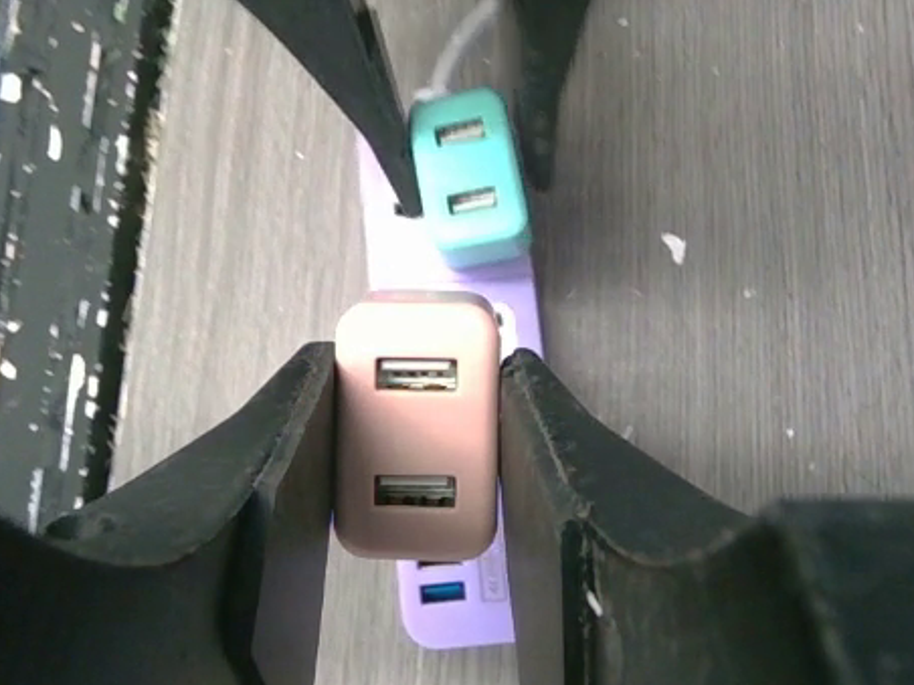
Vertically in the image, from the teal two-port plug to the purple socket strip: up or down?
down
Does the teal two-port plug measure wider than 5.6 cm? (Y/N)
N
